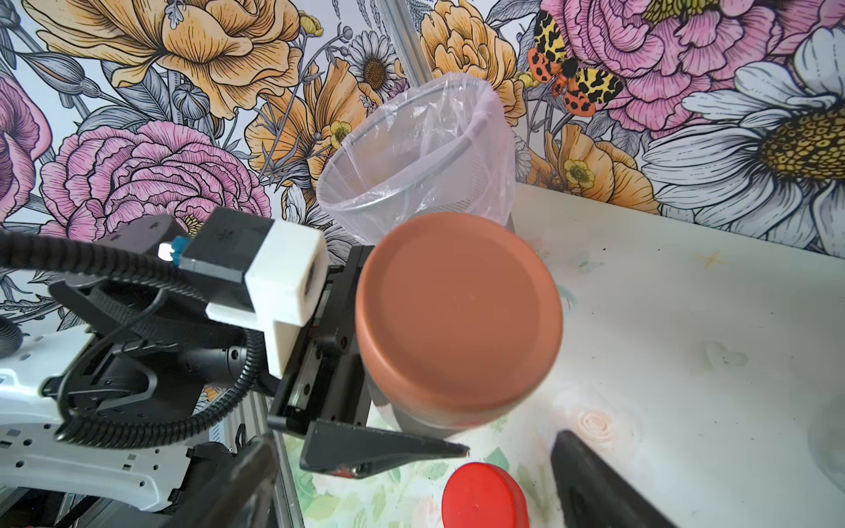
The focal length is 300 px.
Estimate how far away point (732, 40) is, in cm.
30.1
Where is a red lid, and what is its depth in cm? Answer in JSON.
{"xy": [482, 496], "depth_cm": 25.0}
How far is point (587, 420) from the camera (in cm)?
35.7
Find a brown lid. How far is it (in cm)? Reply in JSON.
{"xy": [459, 312], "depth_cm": 10.0}
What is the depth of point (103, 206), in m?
0.49
